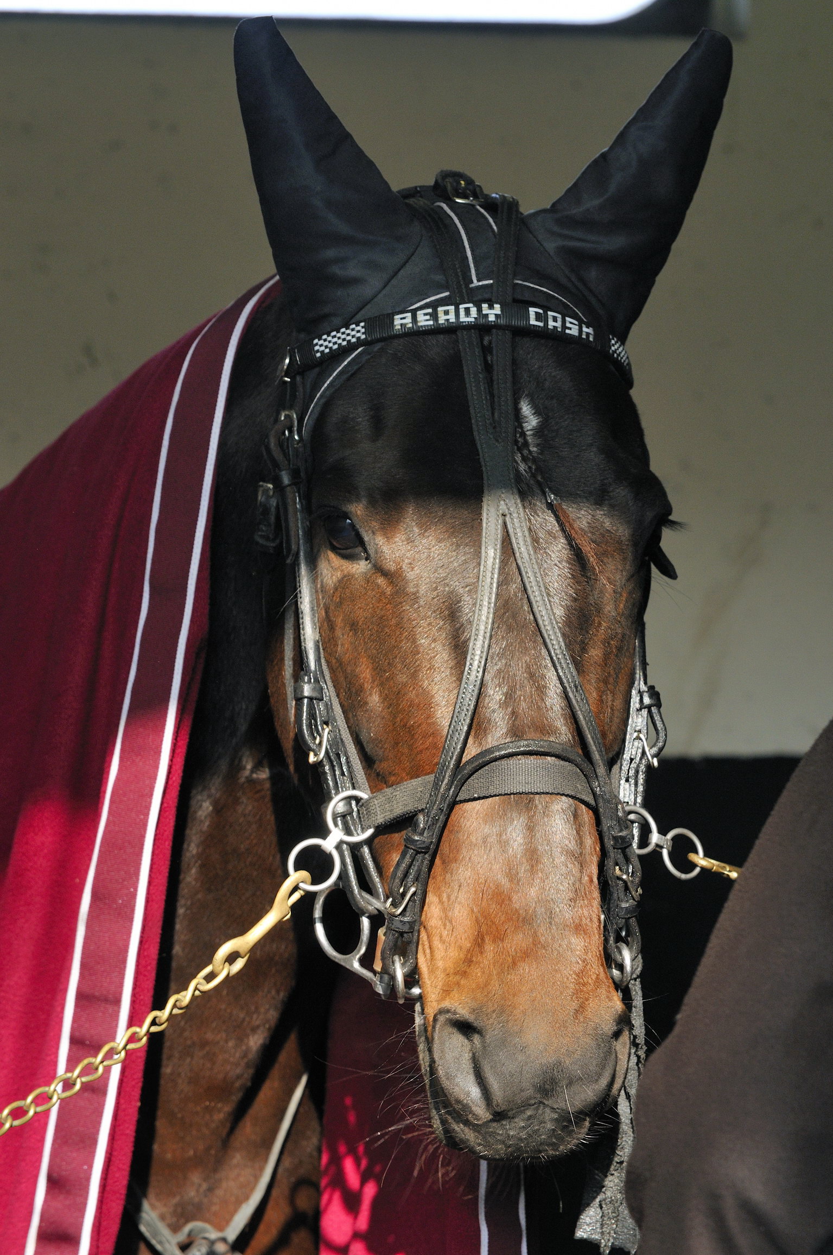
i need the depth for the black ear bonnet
0.989 metres

